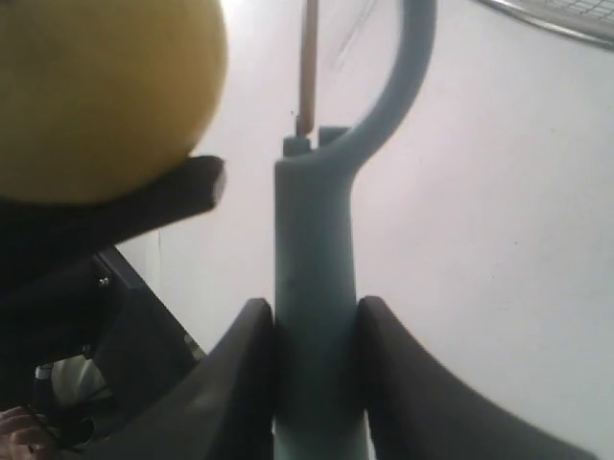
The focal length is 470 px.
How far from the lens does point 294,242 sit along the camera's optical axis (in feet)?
0.346

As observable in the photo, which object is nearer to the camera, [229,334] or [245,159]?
[229,334]

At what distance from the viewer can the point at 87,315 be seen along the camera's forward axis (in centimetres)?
41.4

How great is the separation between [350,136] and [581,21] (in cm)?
8.4

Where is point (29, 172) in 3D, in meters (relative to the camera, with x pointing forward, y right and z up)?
(0.076, -0.044, 0.006)

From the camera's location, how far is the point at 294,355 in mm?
101

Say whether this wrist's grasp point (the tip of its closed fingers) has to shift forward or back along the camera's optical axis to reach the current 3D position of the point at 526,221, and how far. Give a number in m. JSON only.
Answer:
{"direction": "forward", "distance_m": 0.091}

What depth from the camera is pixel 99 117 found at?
7.5 cm

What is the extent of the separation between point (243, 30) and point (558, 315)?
258 mm

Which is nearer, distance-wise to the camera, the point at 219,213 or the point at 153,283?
the point at 219,213

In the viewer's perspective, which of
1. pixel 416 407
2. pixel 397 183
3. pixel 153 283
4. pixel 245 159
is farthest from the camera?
pixel 153 283

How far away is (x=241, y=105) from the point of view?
32.8 cm

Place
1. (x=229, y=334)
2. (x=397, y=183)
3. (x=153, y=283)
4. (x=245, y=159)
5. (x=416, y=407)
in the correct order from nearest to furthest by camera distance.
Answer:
(x=416, y=407) < (x=229, y=334) < (x=397, y=183) < (x=245, y=159) < (x=153, y=283)

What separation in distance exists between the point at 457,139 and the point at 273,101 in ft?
0.418

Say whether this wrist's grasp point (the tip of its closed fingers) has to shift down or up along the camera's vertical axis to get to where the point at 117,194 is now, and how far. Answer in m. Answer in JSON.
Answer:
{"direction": "up", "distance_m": 0.035}

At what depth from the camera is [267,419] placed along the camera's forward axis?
0.335 feet

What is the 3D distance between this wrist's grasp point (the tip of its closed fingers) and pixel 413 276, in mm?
136

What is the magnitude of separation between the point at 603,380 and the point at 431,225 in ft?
0.314

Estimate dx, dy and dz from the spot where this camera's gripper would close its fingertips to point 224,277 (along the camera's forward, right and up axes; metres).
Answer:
(0.220, -0.058, -0.016)

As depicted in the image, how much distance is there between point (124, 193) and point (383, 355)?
5.7cm

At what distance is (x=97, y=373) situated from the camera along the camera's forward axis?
17.36 inches

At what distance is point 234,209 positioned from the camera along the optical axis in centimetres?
33.2

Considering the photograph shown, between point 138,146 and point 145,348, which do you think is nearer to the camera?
point 138,146

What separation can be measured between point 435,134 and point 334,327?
161mm

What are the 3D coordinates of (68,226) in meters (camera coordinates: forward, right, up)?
(0.089, -0.044, -0.003)

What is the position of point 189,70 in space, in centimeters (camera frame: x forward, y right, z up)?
(8.2, -2.0, 2.4)

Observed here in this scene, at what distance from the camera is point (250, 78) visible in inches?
12.67
